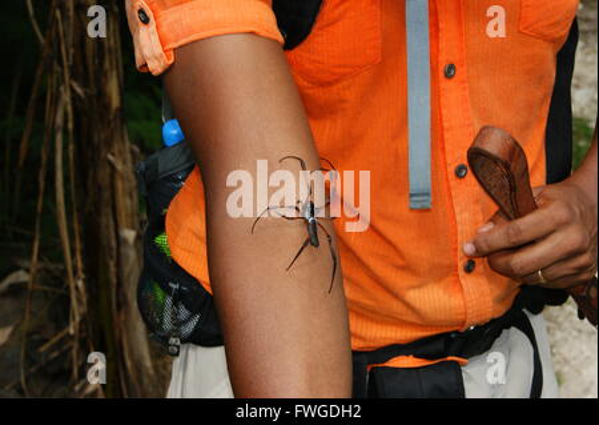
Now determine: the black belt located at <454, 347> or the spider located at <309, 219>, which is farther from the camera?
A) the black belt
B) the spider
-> A
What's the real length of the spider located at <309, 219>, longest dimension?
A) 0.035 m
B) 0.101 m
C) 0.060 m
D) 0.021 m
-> B
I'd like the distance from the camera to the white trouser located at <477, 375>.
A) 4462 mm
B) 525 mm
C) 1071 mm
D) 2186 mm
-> C
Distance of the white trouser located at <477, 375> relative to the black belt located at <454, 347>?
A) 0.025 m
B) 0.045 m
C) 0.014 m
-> B
